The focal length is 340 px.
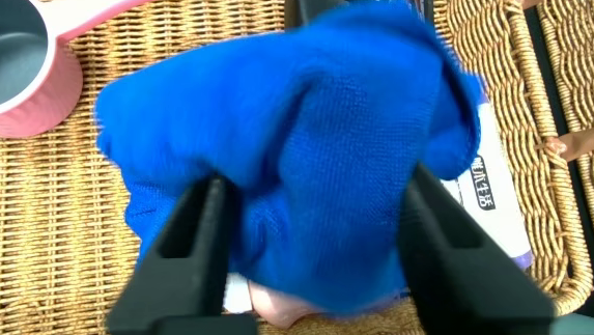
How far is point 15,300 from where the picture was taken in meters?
0.208

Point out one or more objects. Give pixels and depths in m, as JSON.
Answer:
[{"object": "pink cup", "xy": [4, 70], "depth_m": 0.223}]

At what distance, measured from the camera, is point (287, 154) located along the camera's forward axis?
87 millimetres

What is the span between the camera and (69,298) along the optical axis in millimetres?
214

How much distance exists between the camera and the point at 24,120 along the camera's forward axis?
0.193m

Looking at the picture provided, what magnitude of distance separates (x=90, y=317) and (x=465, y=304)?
237 mm

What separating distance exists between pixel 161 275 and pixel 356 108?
0.059 m

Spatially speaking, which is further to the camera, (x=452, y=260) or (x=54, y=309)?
(x=54, y=309)

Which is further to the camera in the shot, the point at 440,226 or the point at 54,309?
the point at 54,309

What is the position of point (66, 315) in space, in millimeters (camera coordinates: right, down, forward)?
(-152, 98, 212)

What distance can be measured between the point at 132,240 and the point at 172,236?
17.0 cm

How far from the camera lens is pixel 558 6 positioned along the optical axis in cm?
30.5

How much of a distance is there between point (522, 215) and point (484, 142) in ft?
0.208

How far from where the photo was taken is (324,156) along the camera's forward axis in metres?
0.086

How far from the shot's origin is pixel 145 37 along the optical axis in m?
0.248

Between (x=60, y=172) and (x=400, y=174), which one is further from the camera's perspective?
(x=60, y=172)

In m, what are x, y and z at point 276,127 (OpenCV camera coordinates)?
(-0.005, -0.010, 0.082)

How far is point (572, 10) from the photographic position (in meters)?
0.297
